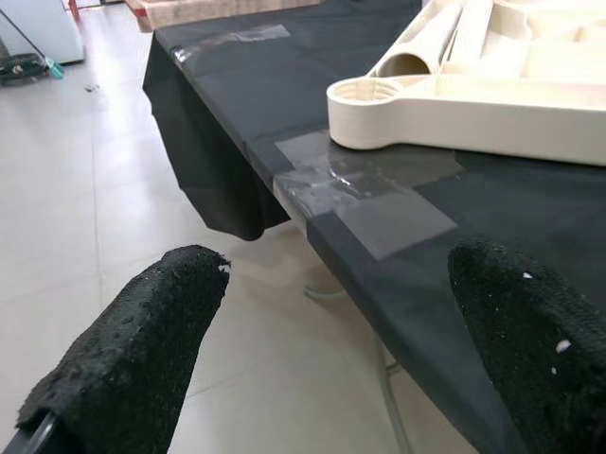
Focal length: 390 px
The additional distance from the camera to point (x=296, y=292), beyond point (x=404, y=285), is 0.886 m.
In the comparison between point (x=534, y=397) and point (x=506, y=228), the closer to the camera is point (x=534, y=397).
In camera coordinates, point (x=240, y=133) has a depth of 0.335 m.
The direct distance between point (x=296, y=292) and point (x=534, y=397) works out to 1.018 m.
